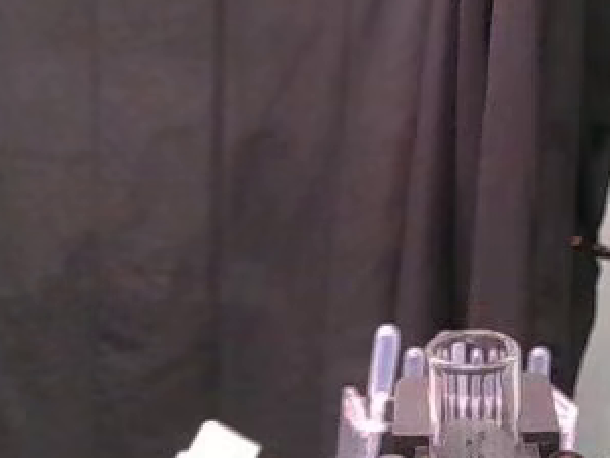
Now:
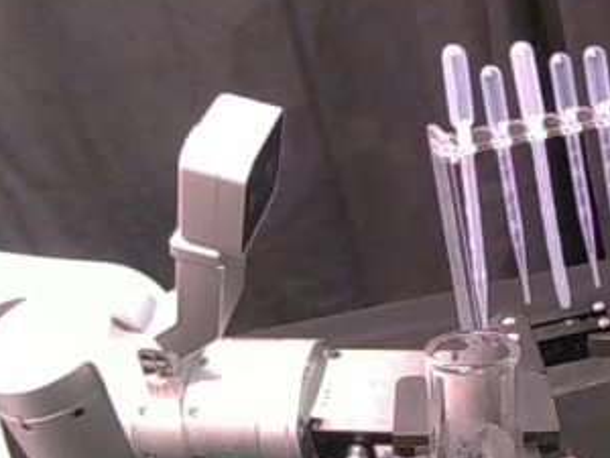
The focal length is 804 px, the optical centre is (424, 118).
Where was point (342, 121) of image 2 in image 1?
[237, 286]
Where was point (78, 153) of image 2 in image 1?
out of view
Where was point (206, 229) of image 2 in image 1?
out of view
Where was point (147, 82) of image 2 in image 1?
[52, 200]
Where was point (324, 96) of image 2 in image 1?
[226, 258]
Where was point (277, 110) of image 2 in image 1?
[262, 449]
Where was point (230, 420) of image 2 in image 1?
out of view
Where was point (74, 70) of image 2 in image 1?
out of view
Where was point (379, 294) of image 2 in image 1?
out of view
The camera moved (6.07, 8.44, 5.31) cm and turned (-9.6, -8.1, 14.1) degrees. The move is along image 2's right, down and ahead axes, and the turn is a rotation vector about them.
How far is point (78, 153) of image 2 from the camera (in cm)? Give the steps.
Same point in image 1: out of view, so can't triangulate
Estimated depth ≈ 125.0 cm
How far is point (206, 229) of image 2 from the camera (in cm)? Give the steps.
Same point in image 1: out of view, so can't triangulate
Estimated depth ≈ 27.1 cm
